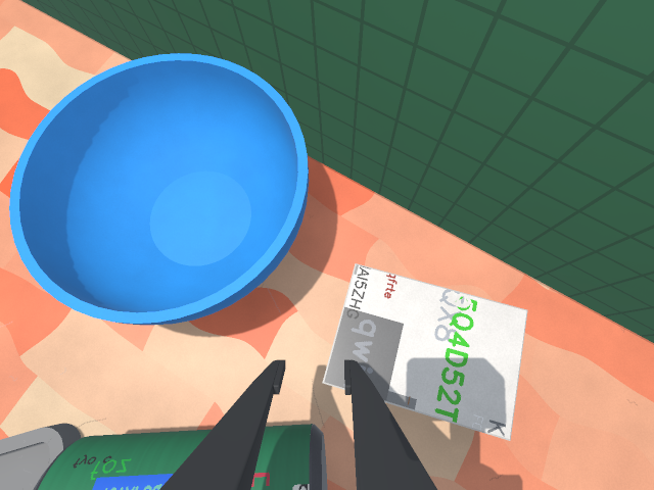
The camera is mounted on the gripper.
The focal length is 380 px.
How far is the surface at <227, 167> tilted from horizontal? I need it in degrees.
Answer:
~33°
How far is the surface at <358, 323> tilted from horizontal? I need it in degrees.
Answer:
~0°
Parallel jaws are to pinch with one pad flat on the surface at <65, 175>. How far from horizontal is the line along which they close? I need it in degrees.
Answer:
~15°
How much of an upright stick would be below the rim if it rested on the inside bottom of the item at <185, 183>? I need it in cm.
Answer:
~6.1 cm
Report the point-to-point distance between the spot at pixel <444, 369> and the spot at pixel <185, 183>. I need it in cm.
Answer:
~20.0 cm
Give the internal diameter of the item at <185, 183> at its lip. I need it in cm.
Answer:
~14.2 cm
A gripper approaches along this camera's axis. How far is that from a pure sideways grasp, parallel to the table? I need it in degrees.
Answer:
~73°
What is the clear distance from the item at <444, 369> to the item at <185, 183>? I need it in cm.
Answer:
~3.5 cm
